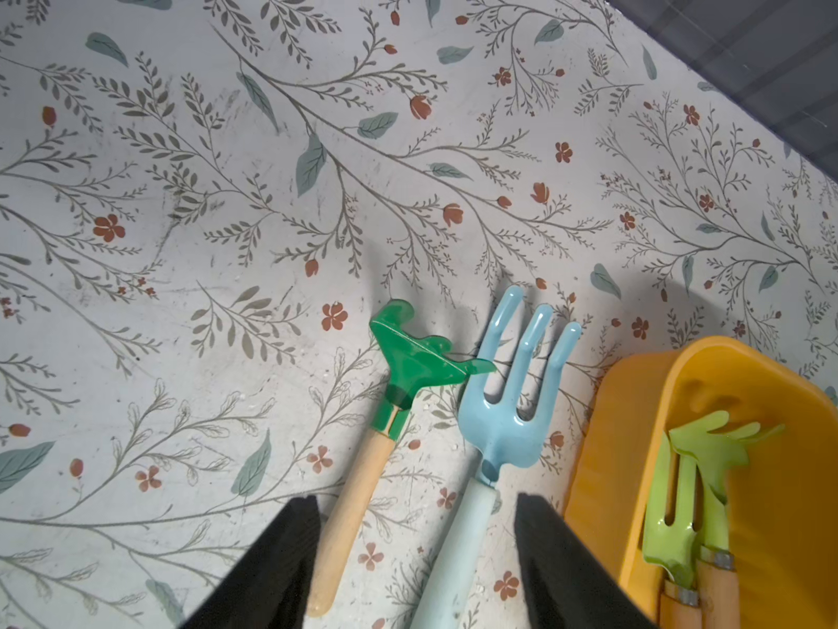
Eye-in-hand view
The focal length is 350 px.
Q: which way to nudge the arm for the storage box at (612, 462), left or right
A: Right
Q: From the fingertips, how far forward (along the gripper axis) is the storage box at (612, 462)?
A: 9.2 cm
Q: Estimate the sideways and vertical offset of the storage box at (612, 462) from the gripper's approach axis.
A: 12.3 cm to the right, then 8.5 cm down
